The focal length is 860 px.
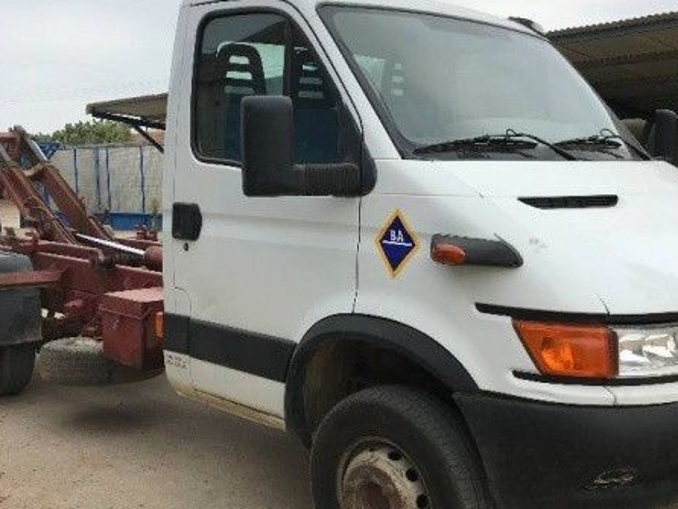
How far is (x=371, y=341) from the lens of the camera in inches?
123

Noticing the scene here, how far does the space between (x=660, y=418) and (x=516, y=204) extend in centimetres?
80

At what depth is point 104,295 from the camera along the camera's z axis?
5.08 m

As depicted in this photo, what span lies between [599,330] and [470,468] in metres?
0.67

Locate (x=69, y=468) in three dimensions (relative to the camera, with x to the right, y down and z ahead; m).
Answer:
(-1.45, 1.15, 4.62)

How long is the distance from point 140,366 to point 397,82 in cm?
213

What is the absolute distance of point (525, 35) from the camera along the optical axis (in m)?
4.22

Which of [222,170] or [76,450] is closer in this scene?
[222,170]

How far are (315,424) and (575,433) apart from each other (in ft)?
4.26

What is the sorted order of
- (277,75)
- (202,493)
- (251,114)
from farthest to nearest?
(202,493)
(277,75)
(251,114)

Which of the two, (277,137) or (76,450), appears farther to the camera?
(76,450)

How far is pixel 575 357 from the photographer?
2690 millimetres

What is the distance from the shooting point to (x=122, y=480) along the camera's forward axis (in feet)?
14.6

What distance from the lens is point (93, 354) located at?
4.87 meters

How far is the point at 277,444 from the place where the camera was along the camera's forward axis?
16.5 ft

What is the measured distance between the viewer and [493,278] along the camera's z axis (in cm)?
281

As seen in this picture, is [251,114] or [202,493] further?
[202,493]

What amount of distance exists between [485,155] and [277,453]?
2.44m

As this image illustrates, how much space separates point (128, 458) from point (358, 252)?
91.9 inches

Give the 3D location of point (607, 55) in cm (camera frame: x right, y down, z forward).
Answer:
(370, -275, 1189)

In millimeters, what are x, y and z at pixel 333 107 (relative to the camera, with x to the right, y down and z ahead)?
(-21, -567, 3294)

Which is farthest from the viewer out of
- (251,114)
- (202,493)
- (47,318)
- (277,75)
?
(47,318)

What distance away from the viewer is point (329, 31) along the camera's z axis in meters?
3.37
